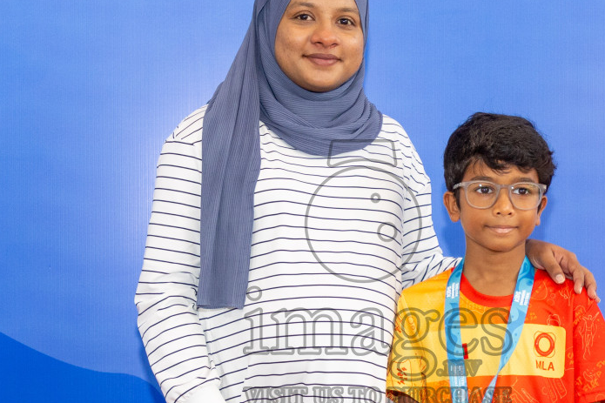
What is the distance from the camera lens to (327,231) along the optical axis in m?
1.32

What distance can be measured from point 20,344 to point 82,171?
40 centimetres

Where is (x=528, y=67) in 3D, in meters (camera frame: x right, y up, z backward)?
(0.51, 0.30, -1.82)

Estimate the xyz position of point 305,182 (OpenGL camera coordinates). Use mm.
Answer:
(6, 30, -1350)

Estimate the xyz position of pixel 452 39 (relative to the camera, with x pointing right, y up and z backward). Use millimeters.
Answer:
(336, 358, -1835)

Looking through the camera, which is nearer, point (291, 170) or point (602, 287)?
point (291, 170)

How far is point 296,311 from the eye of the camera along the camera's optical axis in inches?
51.0

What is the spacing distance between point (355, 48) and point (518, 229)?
0.41m

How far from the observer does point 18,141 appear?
1853mm

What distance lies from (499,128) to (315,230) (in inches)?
13.4

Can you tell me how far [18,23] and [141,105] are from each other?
1.01 feet

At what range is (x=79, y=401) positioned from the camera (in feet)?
5.91

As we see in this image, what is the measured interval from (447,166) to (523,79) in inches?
20.6

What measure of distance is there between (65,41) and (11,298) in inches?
22.4

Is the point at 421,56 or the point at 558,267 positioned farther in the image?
the point at 421,56

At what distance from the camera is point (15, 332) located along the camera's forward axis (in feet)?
5.98

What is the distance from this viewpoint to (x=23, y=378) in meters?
1.81

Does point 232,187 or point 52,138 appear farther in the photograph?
point 52,138

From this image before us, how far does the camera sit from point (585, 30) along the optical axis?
1823 millimetres

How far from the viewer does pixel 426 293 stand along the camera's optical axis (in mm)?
1349

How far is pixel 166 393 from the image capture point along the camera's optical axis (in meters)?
1.27
